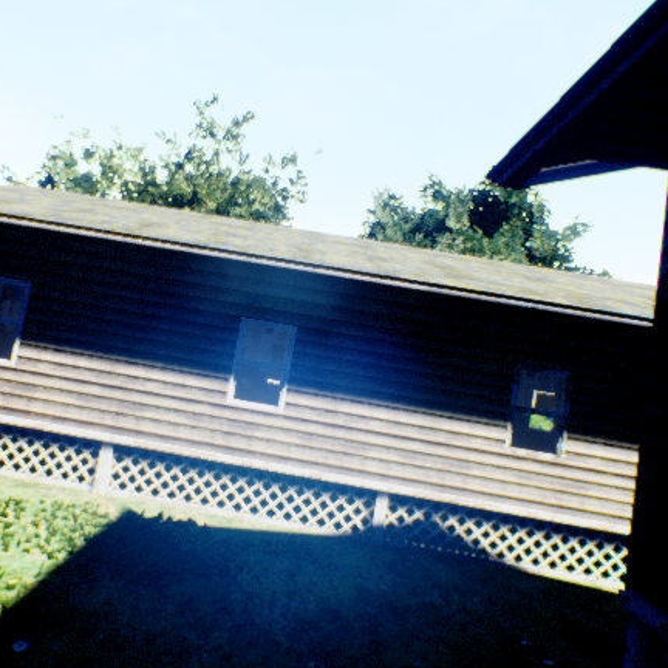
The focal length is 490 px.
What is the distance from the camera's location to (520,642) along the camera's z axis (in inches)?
181

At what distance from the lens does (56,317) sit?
8694 mm

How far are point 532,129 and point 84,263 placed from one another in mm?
7854

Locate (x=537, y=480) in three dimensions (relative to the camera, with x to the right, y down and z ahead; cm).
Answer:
(352, 256, 916)

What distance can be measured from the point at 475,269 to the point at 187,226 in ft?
20.6

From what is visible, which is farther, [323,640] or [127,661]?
[323,640]

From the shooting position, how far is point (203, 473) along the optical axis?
11387 mm

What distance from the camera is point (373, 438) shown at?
8.99 m

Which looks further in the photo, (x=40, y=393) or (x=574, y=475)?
(x=574, y=475)

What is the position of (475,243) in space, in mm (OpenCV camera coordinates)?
(20443, -13396, 74957)

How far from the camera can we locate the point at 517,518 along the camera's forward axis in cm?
918

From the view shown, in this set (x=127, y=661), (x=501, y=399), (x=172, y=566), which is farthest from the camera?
(x=501, y=399)

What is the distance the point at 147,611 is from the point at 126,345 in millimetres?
5878

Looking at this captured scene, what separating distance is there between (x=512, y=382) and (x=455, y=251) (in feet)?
235

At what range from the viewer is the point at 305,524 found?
29.2ft

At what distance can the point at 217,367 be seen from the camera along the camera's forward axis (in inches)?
349

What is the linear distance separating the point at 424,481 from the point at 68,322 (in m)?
7.07

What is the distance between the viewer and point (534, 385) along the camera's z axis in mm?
19549

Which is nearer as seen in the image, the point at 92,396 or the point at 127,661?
the point at 127,661

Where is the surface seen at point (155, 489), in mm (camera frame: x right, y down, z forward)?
(-3526, 3042, 9469)

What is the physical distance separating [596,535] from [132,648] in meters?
8.55

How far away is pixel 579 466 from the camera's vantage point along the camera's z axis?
30.3 ft

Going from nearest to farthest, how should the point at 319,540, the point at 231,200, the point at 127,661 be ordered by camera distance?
the point at 127,661
the point at 319,540
the point at 231,200
